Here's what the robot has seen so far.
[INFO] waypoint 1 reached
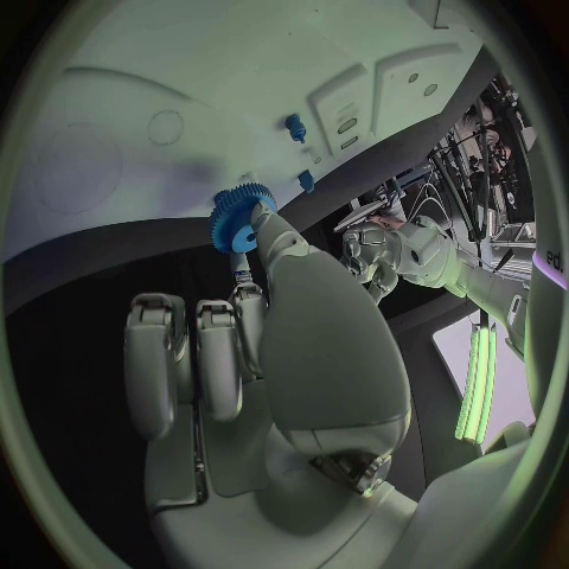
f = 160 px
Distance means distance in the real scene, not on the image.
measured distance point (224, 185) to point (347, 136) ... 15.3 cm
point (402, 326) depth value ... 221.2 cm
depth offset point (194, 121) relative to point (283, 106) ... -2.2 cm
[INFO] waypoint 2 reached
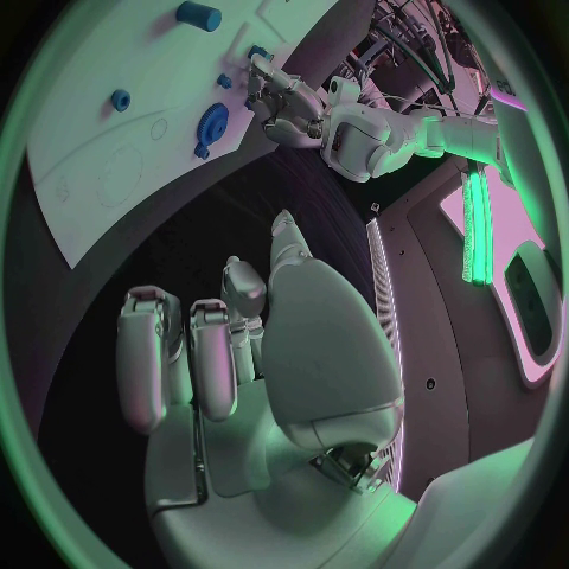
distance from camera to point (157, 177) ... 17.3 cm
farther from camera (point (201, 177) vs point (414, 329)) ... point (414, 329)
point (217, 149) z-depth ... 27.5 cm
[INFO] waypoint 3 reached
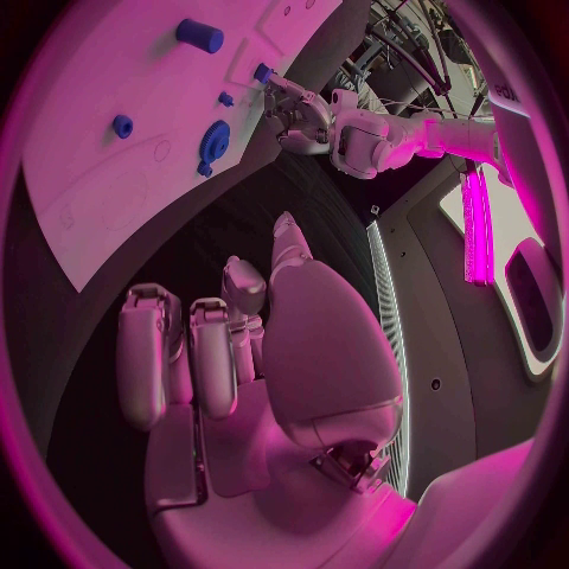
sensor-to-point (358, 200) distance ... 243.8 cm
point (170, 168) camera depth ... 16.5 cm
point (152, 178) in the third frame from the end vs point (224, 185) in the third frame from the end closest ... point (152, 178) in the third frame from the end
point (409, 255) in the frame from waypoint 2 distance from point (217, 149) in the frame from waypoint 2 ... 224.7 cm
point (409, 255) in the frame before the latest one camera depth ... 163.4 cm
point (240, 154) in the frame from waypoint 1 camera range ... 12.9 cm
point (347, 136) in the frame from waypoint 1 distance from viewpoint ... 15.2 cm
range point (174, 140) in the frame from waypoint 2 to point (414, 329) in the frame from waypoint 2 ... 186.5 cm
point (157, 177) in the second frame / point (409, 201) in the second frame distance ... 314.8 cm
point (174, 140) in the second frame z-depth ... 15.8 cm
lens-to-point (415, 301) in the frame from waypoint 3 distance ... 133.8 cm
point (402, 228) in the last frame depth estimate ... 195.0 cm
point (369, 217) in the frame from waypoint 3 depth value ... 250.6 cm
